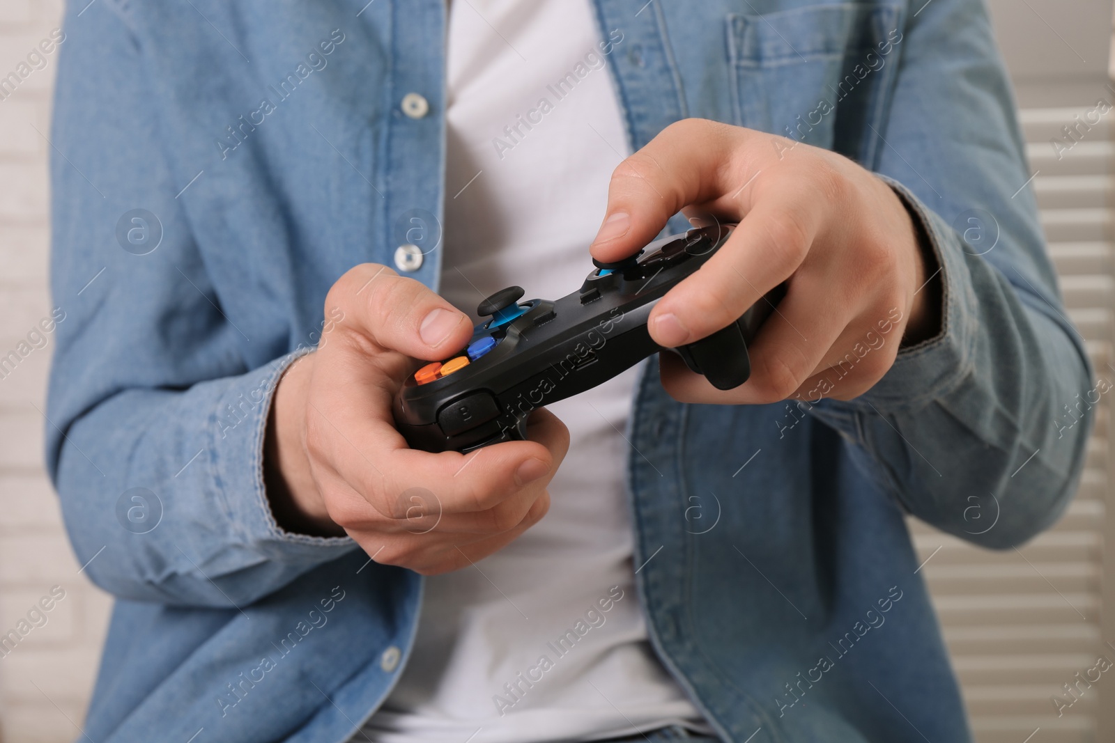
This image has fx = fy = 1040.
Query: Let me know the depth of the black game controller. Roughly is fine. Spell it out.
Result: thirty-seven centimetres
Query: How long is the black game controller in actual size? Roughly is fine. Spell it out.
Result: fourteen centimetres
